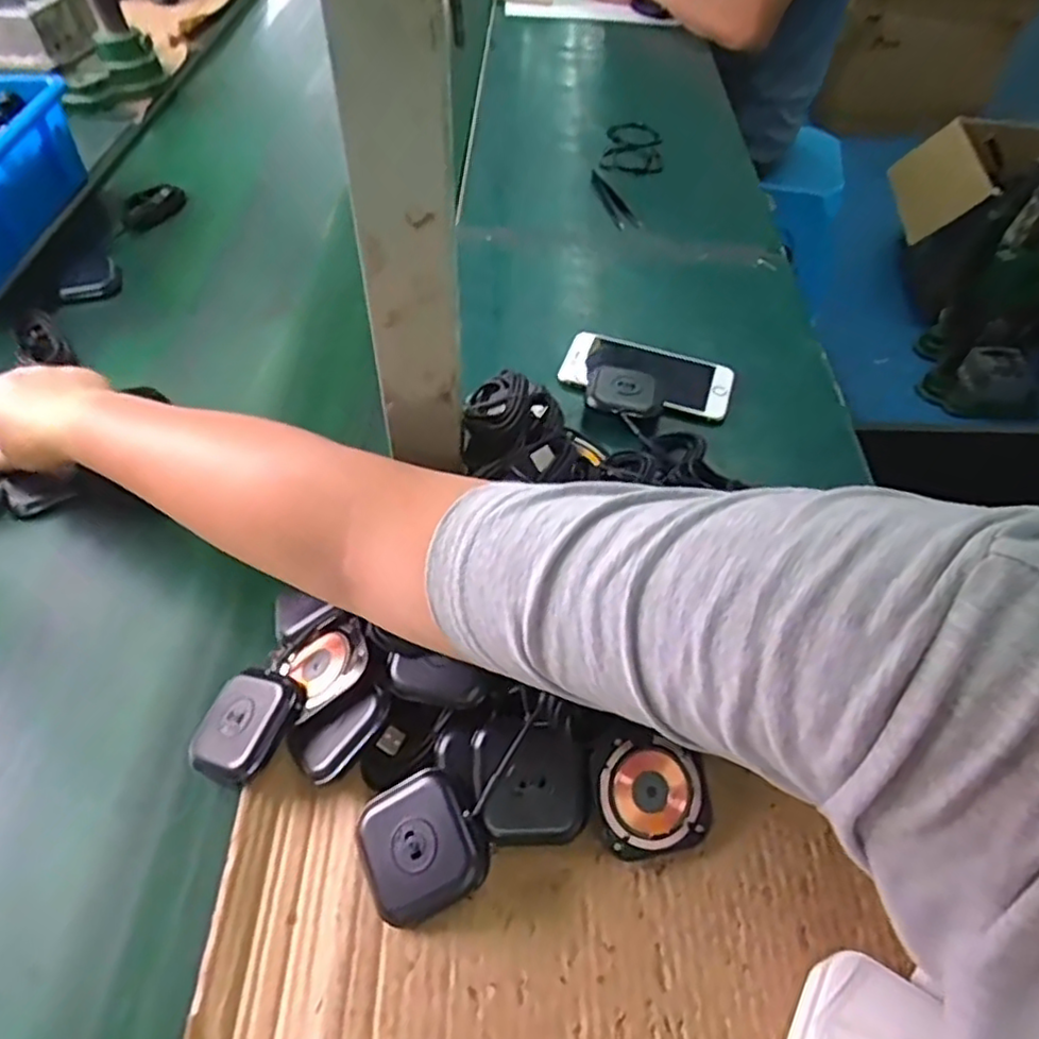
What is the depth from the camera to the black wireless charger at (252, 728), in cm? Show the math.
Opposite edges: (278, 674), (209, 779)
Real size across the line of sight: about 6.8 cm
Size in the image = sqrt((278 - 209)^2 + (779 - 674)^2) = 126 px
Focal length: about 710 px
Distance = focal length * real size / size in the image = 710 * 6.8 / 126 = 38.3 cm
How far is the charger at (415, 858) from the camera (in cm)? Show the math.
Opposite edges: (384, 792), (450, 905)
Real size across the line of sight: about 6.3 cm
Size in the image = sqrt((450 - 384)^2 + (905 - 792)^2) = 131 px
Distance = focal length * real size / size in the image = 710 * 6.3 / 131 = 34.1 cm
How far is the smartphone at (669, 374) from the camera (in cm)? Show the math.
Opposite edges: (565, 353), (731, 397)
Real size across the line of sight: about 14.0 cm
Size in the image = sqrt((731 - 565)^2 + (397 - 353)^2) = 172 px
Distance = focal length * real size / size in the image = 710 * 14.0 / 172 = 57.8 cm
